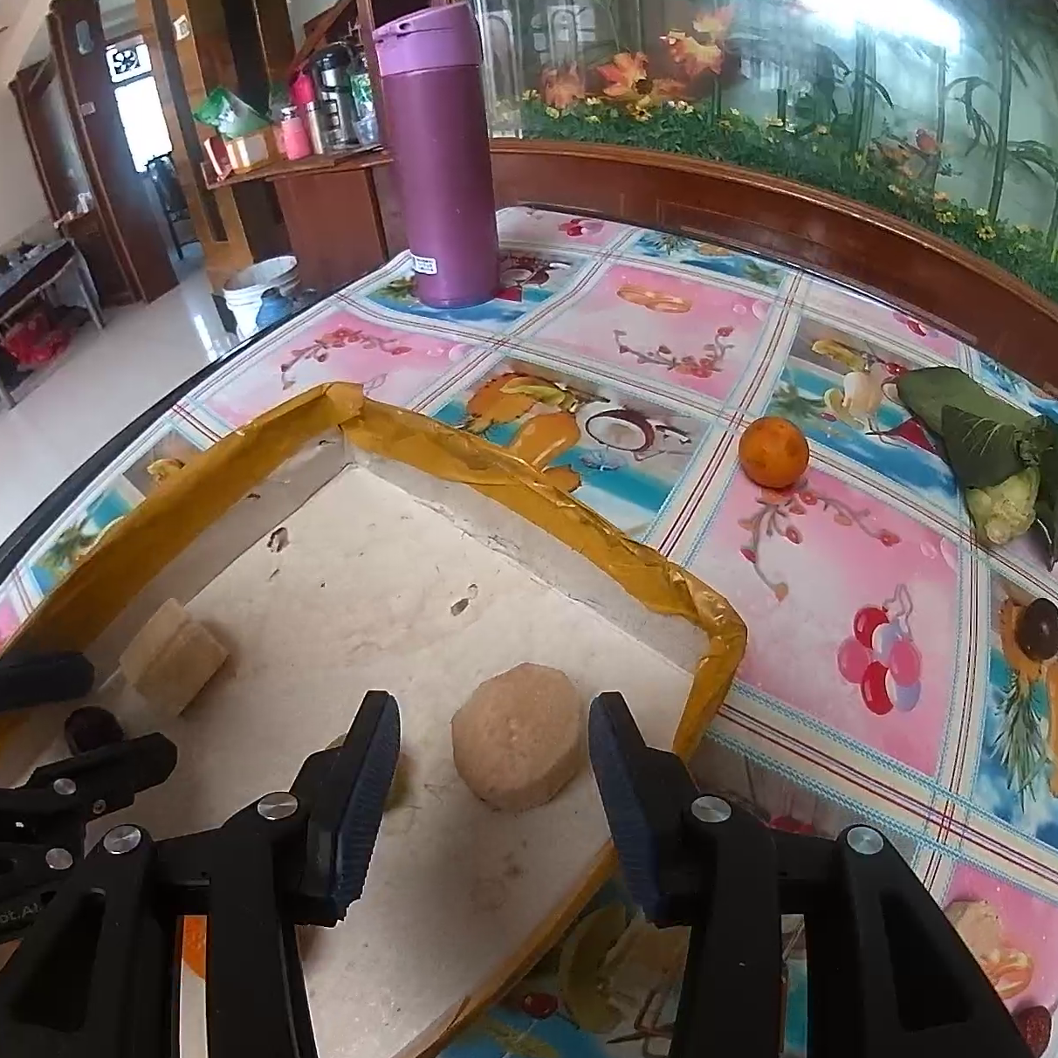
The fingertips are 1.4 in off the work surface.
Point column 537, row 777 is 1.2 in above the work surface.
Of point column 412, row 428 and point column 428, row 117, point column 428, row 117 is higher.
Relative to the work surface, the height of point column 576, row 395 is 0.0 in.
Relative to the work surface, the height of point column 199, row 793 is 0.0 in.
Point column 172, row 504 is 1.6 in above the work surface.
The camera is 6.3 in above the work surface.
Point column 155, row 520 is 1.6 in above the work surface.
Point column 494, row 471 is 1.5 in above the work surface.
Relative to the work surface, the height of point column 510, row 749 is 1.1 in.
